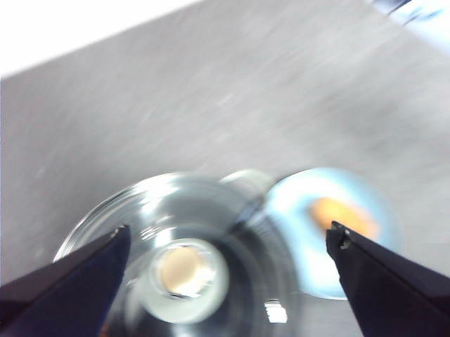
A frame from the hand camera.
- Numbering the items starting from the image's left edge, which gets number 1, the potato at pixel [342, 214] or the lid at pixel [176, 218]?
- the lid
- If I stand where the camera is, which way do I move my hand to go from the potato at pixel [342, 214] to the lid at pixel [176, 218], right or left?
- left
